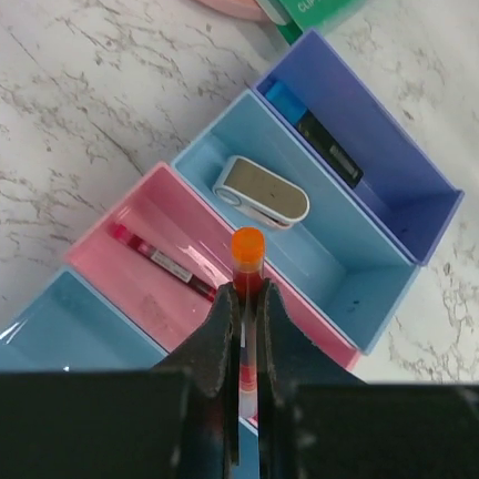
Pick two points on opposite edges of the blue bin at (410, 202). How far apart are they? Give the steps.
True size ≈ 17.5 cm
Opposite edges: (282, 59), (442, 234)
Size in pixels = √((442 - 282)² + (234 - 59)²) = 237 px
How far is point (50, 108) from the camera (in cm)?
28.8
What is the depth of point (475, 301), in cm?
41.9
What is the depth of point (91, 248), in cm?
28.1
